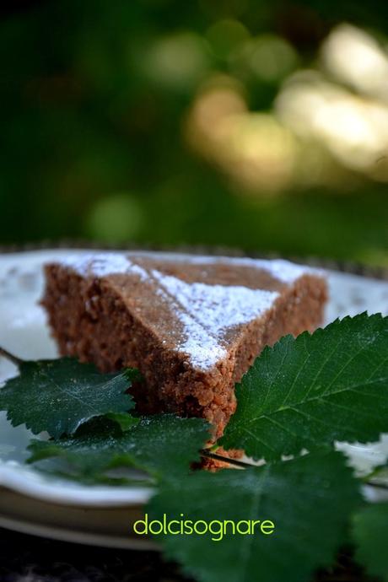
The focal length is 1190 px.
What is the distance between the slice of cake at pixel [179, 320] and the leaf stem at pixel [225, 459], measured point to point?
~2.6in
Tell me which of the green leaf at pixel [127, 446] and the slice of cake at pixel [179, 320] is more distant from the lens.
the slice of cake
